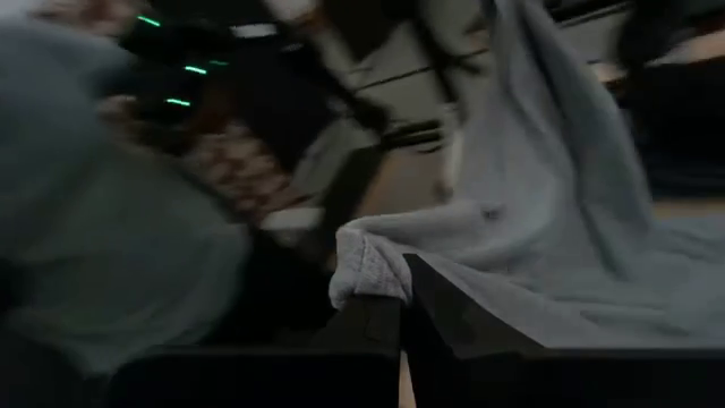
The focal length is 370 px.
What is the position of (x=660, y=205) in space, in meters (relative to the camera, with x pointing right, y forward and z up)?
(0.459, 0.561, 0.000)

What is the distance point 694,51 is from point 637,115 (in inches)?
12.58

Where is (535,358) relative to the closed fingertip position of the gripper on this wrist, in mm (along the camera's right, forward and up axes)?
(6, -73, 3)

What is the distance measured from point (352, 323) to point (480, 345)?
0.022 m

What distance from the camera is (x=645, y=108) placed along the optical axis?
57.4cm

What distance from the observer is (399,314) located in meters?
0.071

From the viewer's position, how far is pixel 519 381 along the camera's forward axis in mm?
39

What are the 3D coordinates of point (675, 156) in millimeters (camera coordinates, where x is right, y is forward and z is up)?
(468, 545, 73)

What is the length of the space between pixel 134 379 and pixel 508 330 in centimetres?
5.5

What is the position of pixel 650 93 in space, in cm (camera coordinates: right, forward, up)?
(45.2, 57.2, 17.6)

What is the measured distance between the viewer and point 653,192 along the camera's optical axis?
0.566 m

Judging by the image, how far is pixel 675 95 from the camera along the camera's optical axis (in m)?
0.546

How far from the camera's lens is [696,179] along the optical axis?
1.735ft

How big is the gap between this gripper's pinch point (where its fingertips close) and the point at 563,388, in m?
0.075

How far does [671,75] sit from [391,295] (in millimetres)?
714

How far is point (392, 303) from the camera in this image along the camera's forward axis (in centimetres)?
7.4

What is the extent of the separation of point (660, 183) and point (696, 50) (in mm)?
390

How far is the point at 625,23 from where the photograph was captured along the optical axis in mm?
625

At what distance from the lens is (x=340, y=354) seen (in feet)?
0.113
